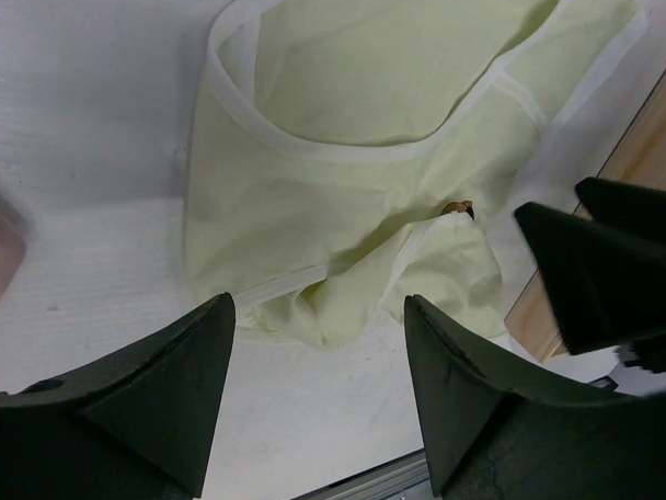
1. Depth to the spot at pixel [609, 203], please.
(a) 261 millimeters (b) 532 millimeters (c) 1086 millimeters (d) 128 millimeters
a
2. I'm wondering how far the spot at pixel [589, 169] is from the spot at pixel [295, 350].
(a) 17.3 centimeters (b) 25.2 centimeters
b
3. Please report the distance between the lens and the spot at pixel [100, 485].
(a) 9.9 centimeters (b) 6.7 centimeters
b
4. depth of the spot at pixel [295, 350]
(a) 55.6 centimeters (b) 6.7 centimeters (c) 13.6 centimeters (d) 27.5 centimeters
d
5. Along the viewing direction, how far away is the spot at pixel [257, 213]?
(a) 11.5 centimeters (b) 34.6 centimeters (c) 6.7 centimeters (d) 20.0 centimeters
d
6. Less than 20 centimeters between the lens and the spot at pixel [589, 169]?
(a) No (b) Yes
a
